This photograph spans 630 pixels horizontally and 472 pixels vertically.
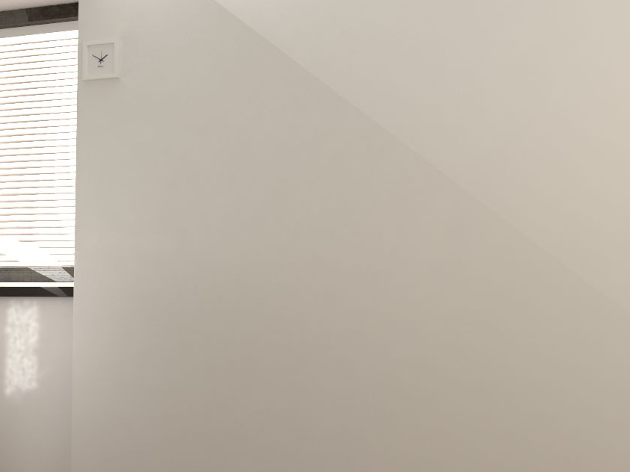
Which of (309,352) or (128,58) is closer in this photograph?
(309,352)

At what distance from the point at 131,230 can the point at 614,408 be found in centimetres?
210

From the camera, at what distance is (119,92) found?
302cm

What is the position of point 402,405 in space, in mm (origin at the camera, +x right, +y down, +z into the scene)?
(348, 673, 2627)

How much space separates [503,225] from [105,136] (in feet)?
5.89

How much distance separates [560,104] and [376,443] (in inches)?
59.3

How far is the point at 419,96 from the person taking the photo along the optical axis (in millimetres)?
2697

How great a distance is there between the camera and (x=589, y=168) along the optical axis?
253cm

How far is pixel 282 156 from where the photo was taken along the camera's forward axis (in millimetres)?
2818

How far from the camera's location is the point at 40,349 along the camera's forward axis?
316 cm

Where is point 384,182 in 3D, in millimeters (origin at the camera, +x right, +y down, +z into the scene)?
(283, -217, 2707)

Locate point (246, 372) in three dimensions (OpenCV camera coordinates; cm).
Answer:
(-29, 58, 279)

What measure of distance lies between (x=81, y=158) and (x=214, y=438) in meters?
1.40

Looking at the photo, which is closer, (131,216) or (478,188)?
(478,188)

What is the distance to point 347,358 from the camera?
2.69 meters

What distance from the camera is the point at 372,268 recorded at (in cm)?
269

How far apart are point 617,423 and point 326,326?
1145 millimetres

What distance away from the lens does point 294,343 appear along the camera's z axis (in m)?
2.75

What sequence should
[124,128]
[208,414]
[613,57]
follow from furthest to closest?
[124,128] → [208,414] → [613,57]

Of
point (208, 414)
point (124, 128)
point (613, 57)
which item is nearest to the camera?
point (613, 57)

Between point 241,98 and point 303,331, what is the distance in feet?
3.40

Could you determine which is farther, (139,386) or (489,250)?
(139,386)

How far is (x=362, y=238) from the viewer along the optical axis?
2712 mm
